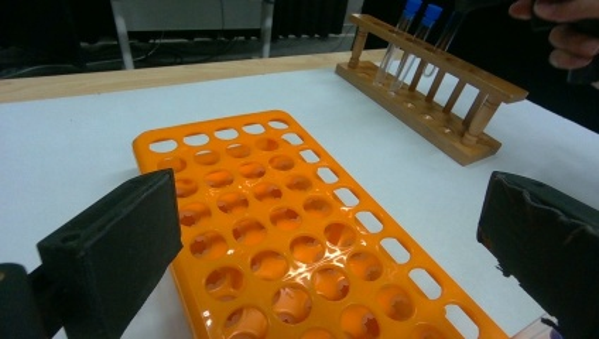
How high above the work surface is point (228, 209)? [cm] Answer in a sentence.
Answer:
Its height is 4.3 centimeters.
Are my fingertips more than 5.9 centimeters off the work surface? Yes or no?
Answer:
Yes.
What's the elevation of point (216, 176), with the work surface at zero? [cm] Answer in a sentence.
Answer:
It's 4.6 centimeters up.
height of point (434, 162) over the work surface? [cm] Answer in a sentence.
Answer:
It's 0.0 centimeters up.
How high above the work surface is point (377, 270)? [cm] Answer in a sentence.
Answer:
Its height is 4.7 centimeters.
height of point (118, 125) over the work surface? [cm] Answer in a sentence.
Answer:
Its height is 0.0 centimeters.
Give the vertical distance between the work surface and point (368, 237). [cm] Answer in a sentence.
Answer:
Its height is 4.9 centimeters.
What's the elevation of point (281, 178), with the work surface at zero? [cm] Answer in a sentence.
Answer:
Its height is 4.9 centimeters.
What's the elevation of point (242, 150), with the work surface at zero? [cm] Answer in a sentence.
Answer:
Its height is 4.5 centimeters.
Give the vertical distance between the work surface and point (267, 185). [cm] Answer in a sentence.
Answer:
Its height is 4.8 centimeters.
